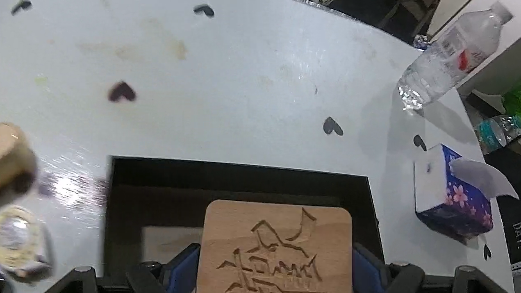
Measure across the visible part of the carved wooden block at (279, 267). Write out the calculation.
True size ~ 7.0 cm
Edge pixels: (199, 263), (351, 272)
Size in the image = sqrt((351 - 199)**2 + (272 - 263)**2) = 152 px
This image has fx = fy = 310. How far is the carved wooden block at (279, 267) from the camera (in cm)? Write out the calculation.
Distance = focal length * true size / size in the image = 310 * 7.0 / 152 = 14.3 cm
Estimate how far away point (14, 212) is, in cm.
16.8
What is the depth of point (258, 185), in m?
0.236
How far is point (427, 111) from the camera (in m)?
0.461
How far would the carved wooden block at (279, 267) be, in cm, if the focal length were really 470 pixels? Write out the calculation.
Distance = focal length * true size / size in the image = 470 * 7.0 / 152 = 21.6 cm
